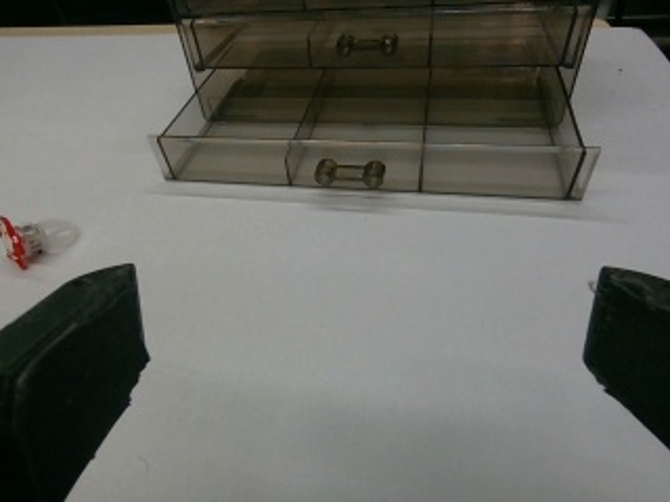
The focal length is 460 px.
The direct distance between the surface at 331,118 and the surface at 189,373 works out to 19.4 cm.
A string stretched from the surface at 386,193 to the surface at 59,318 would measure 19.6 cm.
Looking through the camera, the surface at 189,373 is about 17.0 cm away.
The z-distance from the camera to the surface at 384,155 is 22.5 cm.
